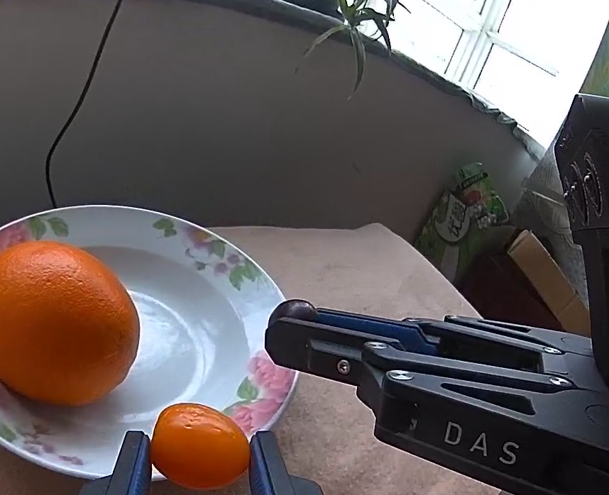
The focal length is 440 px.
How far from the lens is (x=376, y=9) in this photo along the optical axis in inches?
14.00

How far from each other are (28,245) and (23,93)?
0.23m

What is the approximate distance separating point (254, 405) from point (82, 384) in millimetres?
75

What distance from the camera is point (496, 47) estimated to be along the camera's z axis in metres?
1.79

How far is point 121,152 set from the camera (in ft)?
1.27

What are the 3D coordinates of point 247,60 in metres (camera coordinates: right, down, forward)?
(-0.049, -0.195, 0.421)

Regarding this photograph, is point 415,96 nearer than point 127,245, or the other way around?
point 127,245

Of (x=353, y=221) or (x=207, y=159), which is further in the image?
(x=353, y=221)

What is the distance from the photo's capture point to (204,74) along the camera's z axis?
40.0 cm

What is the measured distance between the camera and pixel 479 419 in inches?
3.61

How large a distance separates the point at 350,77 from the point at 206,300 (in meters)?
0.39

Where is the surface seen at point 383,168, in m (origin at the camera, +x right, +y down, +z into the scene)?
(0.127, -0.126, 0.675)

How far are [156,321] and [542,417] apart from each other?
197 millimetres

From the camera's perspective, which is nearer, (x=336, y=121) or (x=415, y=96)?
(x=336, y=121)

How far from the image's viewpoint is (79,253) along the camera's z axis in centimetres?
15.7

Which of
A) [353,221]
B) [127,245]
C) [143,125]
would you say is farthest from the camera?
[353,221]

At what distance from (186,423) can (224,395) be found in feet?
0.29

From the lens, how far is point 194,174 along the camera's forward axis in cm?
45.9

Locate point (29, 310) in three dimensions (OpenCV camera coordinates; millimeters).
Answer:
(-96, 20, 131)

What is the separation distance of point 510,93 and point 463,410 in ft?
6.86

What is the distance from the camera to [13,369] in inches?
5.14

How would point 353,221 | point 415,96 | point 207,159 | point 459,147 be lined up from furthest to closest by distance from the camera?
point 459,147
point 353,221
point 415,96
point 207,159

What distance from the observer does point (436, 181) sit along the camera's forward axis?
0.79 metres
